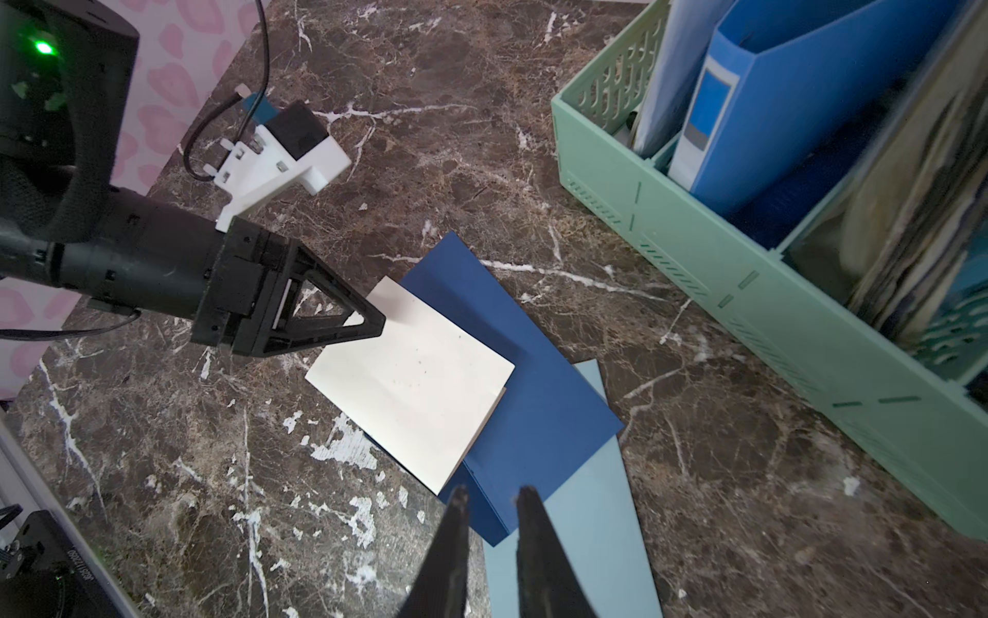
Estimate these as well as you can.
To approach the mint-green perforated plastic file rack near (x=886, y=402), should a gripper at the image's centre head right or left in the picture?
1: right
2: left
1: right
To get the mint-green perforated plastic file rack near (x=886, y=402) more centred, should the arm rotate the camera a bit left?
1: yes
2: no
2: no
